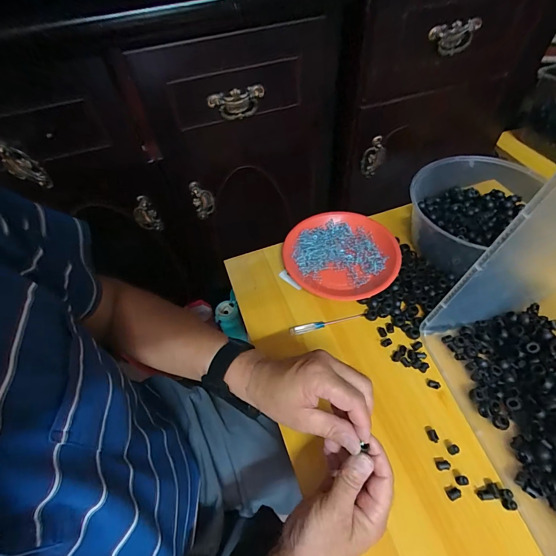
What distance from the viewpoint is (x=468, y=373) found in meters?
0.43

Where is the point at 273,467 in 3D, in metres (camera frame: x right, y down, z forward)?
(-0.006, 0.278, 0.470)

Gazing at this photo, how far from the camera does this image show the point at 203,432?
1.545 feet

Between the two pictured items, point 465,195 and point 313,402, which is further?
point 465,195

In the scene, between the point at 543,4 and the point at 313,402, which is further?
the point at 543,4

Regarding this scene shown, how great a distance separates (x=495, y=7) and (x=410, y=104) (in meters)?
0.16

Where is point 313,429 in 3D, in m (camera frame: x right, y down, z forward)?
(0.034, 0.145, 0.305)

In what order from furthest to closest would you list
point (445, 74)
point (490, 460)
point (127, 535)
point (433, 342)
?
1. point (445, 74)
2. point (433, 342)
3. point (490, 460)
4. point (127, 535)

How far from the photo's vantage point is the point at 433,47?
0.51 metres

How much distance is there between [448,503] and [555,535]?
0.331 feet

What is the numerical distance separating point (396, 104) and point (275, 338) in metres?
0.46

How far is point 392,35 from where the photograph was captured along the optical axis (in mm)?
484

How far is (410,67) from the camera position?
529 mm

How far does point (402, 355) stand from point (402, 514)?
188 mm

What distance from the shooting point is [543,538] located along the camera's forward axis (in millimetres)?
329

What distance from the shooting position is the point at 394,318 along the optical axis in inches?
19.32

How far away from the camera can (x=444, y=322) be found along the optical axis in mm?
461

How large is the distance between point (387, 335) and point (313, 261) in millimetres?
176

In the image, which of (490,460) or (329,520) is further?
(490,460)

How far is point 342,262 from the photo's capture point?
560mm

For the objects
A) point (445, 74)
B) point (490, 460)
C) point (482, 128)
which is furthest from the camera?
point (482, 128)

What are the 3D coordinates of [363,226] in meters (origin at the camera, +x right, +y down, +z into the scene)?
(0.159, -0.096, 0.594)

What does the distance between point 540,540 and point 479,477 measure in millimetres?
68
